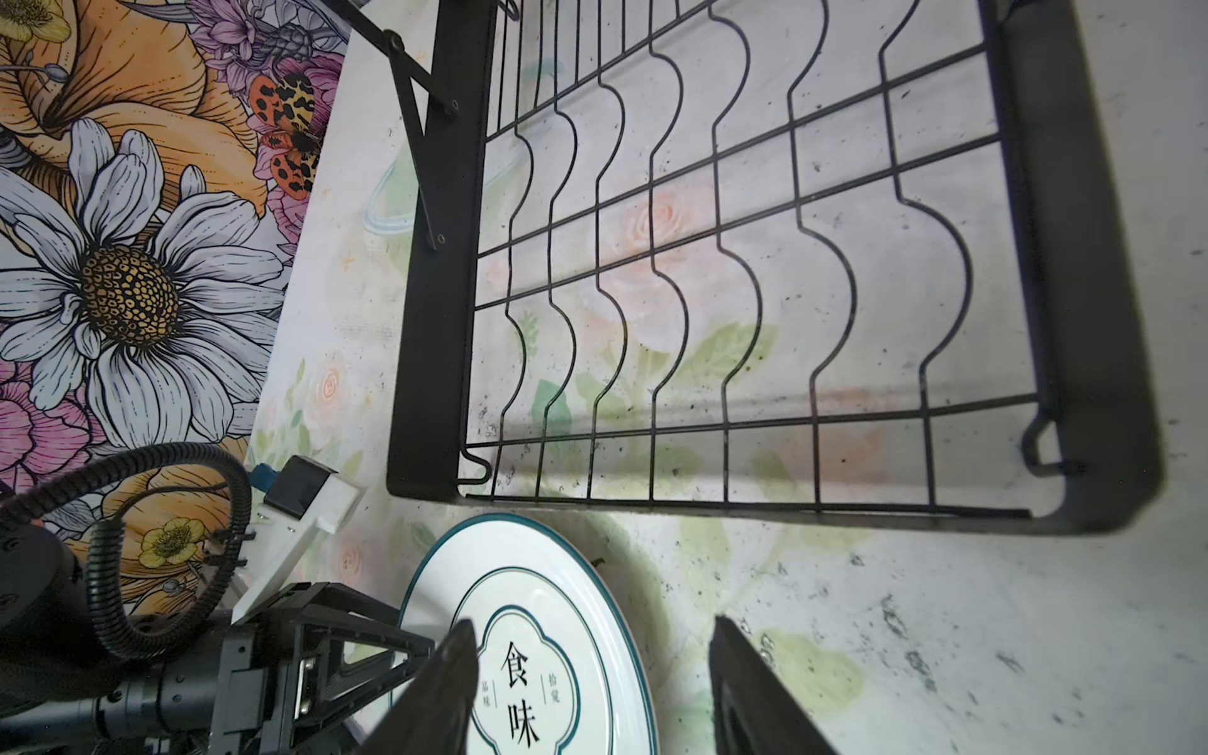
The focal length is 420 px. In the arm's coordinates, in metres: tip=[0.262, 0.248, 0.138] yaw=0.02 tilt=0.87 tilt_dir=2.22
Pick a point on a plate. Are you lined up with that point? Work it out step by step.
Plate: pixel (564, 693)
Spot straight below the gripper: (742, 563)
Gap right in the picture ≈ -0.100 m
Gap up in the picture ≈ -0.071 m
Picture right, in the arm's axes = (cos(yaw), sin(yaw)) = (cos(0.02), sin(0.02)) = (1.000, 0.020)
Picture up, in the arm's axes = (-sin(yaw), cos(yaw)) = (-0.020, 1.000)
Move = gap right × picture right + gap up × picture up = -0.100 × (1.000, 0.020) + (-0.071) × (-0.020, 1.000) = (-0.099, -0.073) m
Goal = tip + move = (0.262, 0.248) + (-0.099, -0.073) = (0.163, 0.175) m
Distance to move = √((-0.099)² + (-0.073)²) = 0.123 m
Lined up (within 0.02 m)? 0.123 ≥ 0.02, so no
